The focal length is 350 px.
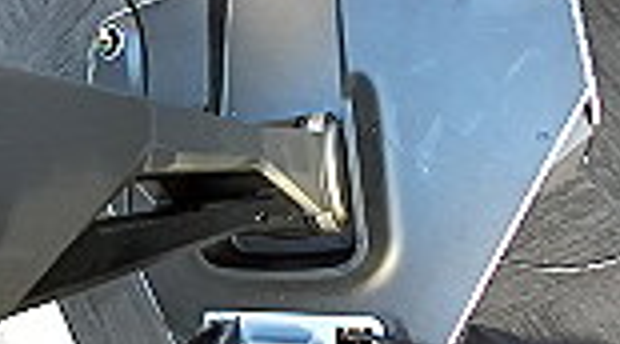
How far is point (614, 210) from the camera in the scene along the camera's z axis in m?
0.573

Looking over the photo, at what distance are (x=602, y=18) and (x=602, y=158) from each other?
0.219 metres

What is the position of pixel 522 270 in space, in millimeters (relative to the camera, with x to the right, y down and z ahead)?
(359, 167, 612)

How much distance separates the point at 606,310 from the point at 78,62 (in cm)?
127.1

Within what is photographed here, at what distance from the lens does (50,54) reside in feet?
3.104

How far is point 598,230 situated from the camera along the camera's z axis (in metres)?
0.580

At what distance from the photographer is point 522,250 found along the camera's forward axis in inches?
24.10

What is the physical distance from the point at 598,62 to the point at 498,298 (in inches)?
16.38

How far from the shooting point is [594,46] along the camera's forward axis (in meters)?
0.572

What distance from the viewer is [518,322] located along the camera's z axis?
617mm

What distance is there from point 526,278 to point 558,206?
0.132 metres

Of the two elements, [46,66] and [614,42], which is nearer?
[614,42]

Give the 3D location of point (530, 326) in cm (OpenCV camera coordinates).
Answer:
(37.1, 26.1, 60.9)

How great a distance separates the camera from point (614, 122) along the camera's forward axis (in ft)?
1.859

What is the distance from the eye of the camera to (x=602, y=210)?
57.7 cm

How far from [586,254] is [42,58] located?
135.1 cm

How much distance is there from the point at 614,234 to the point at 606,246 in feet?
0.072

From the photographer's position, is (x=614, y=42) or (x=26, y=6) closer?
(x=614, y=42)

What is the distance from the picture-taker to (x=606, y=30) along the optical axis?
1.861ft

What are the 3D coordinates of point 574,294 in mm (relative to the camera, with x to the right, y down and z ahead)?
(431, 200, 593)
